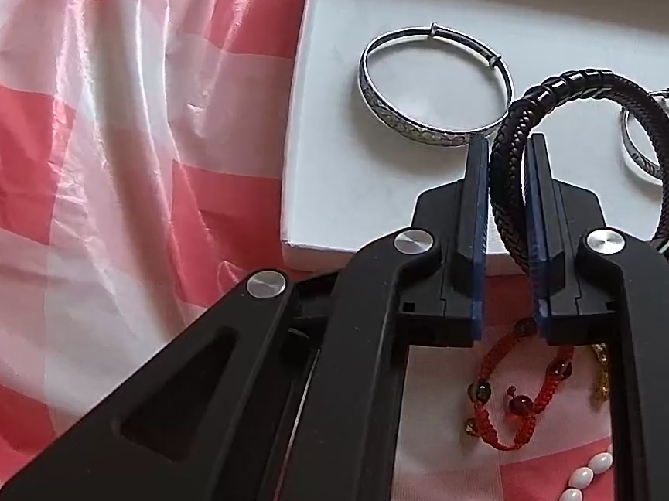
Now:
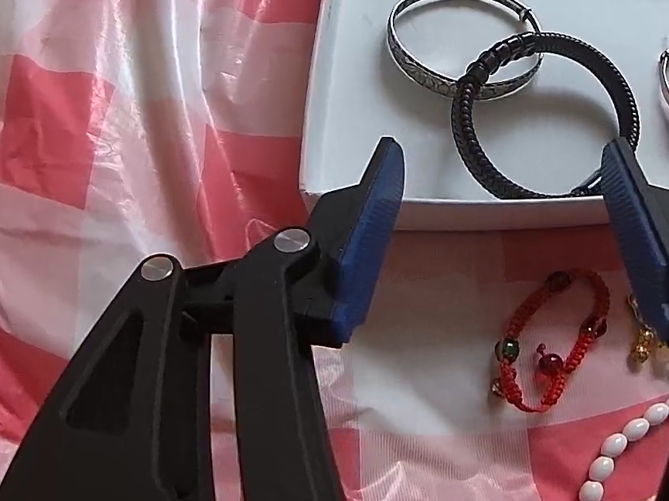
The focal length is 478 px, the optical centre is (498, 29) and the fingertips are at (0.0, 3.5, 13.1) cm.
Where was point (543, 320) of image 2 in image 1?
[513, 364]
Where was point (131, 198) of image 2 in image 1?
[96, 234]
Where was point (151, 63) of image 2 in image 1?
[116, 88]
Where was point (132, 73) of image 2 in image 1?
[95, 97]
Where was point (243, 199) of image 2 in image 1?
[212, 240]
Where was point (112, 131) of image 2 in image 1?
[75, 161]
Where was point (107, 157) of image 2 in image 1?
[70, 189]
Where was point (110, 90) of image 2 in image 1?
[72, 115]
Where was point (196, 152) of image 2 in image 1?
[164, 189]
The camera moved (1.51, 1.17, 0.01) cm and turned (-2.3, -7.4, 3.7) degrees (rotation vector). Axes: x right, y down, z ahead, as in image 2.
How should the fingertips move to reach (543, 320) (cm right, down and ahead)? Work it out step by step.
Match in image 1: (513, 364)
Lens distortion: large, but it has little effect on this depth
With the camera's turn undone = (513, 364) rotated by (2.3, 7.4, -3.7) degrees = (595, 337)
Shift in x = 595 - 543 = 52 px
Pixels from centre = 595 - 498 = 97 px
Depth = (focal length · move right - pixels from centre · move ahead) / shift = (478 · 1.51 - 97 · 0.01) / 52 = (721.78 - 0.97) / 52 = 720.81 / 52 = 13.9 cm
Right of the camera ≈ 1.5 cm
Down from the camera ≈ 9.8 cm
From the fingertips = (right, down, depth) - fingertips = (1.5, 9.8, 13.9) - (0.0, 3.5, 13.1) = (1.5, 6.3, 0.8) cm
Would the fingertips close on that exact spot? no
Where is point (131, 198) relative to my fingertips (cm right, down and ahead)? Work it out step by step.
Match in image 1: (96, 234)
Lens distortion: too large to triangulate
Depth ≈ 12.2 cm
Right of the camera ≈ -12.8 cm
Down from the camera ≈ 5.9 cm
From the fingertips = (right, down, depth) - fingertips = (-12.8, 5.9, 12.2) - (0.0, 3.5, 13.1) = (-12.8, 2.4, -0.9) cm
Would the fingertips close on that exact spot? no
